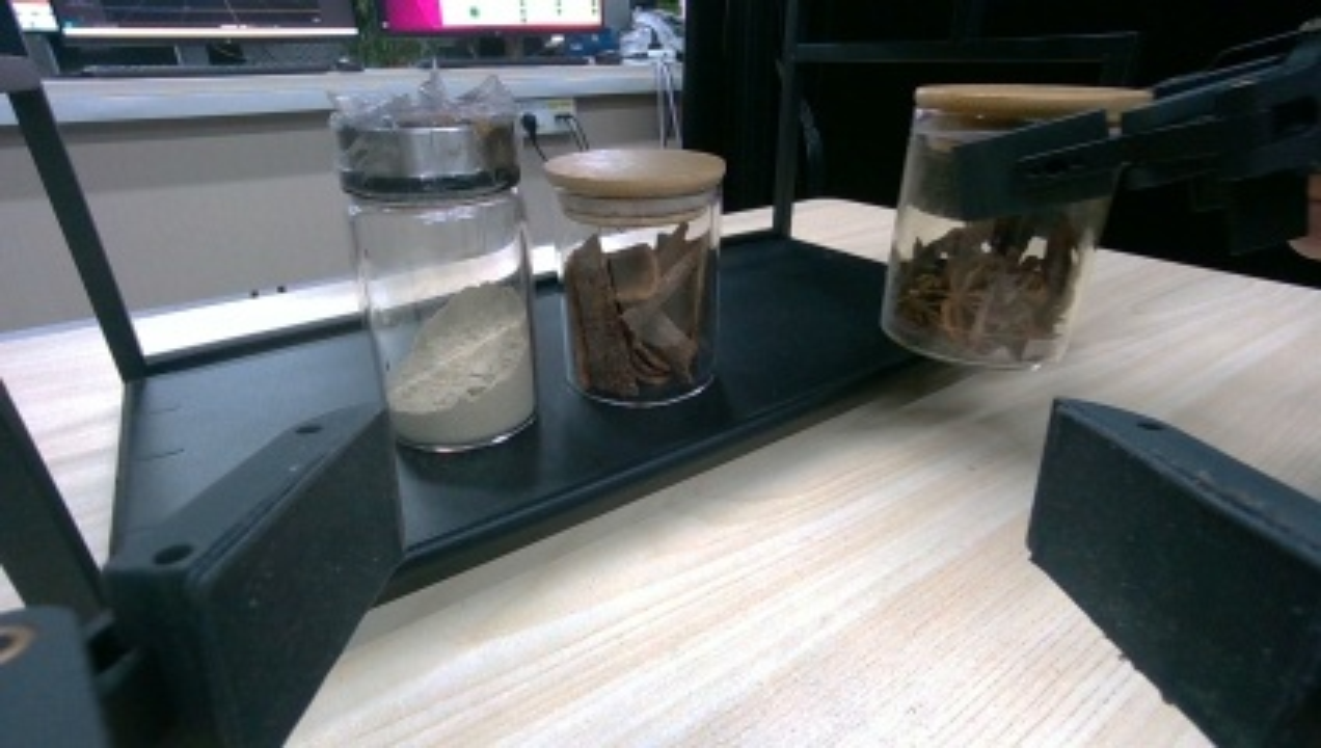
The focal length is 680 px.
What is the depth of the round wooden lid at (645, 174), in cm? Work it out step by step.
Physical size ≈ 6.1 cm
Opposite edges: (546, 174), (721, 174)
Apparent size = 721 - 546 = 175 px
Distance from the camera = focal length × physical size / apparent size = 680 × 6.1 / 175 = 23.7 cm
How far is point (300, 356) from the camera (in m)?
0.31
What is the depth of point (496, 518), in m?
0.20
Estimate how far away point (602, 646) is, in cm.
17.0
